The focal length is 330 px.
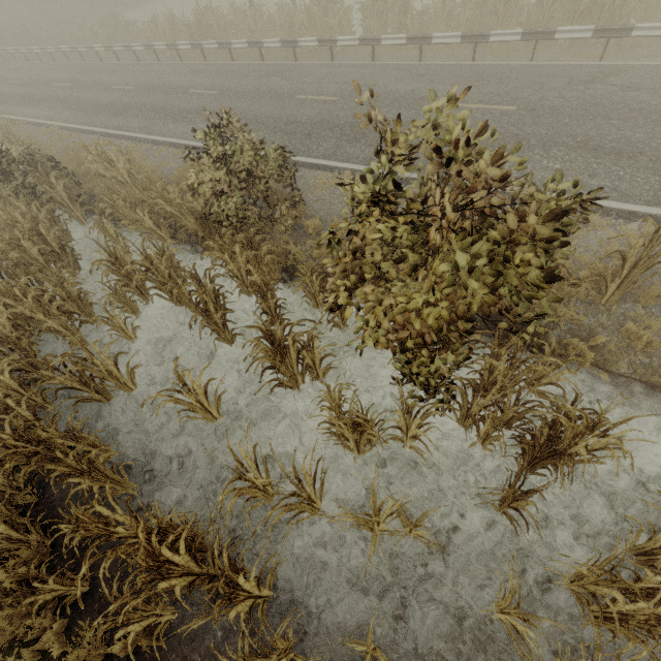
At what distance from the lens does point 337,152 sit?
9664 mm

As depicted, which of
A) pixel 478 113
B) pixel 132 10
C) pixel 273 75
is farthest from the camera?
pixel 132 10

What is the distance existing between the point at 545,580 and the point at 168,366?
693 cm

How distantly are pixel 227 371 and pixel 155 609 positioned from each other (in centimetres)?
360

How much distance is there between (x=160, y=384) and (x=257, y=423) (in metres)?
2.29

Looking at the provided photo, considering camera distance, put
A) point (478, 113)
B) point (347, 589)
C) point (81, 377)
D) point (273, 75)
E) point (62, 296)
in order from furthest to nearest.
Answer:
point (273, 75), point (478, 113), point (62, 296), point (81, 377), point (347, 589)

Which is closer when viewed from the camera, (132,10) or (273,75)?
(273,75)

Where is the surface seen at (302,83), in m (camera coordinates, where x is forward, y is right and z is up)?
(13.12, -1.13, 9.82)

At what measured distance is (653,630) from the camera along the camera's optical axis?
9.78 feet

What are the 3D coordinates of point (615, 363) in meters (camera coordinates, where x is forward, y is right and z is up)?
(5.17, 4.45, -0.51)

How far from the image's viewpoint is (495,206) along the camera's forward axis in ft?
10.2

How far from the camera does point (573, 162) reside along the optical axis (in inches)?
299

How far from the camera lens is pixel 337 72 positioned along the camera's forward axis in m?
13.3

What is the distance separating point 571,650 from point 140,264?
843 centimetres

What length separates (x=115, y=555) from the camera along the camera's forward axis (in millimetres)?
3578

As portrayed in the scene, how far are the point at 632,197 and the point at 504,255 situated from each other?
20.1 ft

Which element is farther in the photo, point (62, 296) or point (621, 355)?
point (62, 296)

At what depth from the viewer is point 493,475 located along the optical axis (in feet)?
15.6

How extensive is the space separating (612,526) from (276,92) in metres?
15.8

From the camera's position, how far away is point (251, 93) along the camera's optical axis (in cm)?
1330

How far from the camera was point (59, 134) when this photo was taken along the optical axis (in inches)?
582
